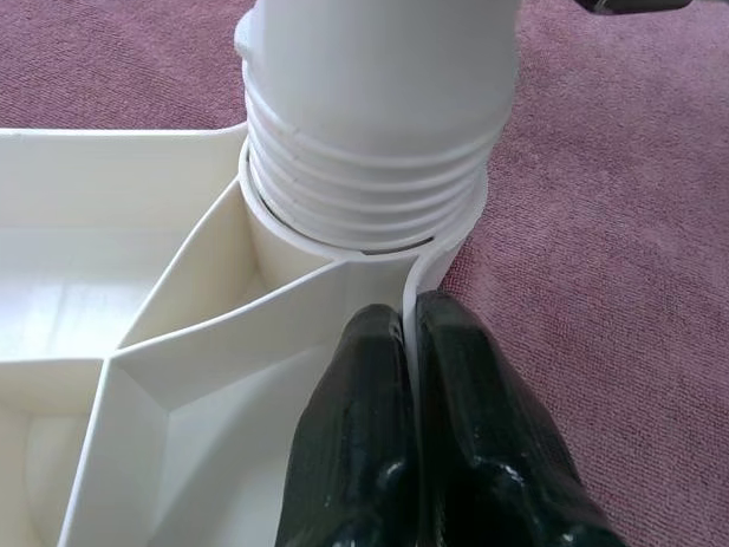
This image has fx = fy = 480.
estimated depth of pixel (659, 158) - 20.8 cm
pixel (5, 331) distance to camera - 15.3 cm
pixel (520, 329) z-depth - 16.1 cm
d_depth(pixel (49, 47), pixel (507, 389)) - 15.5 cm
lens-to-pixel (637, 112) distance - 22.4 cm
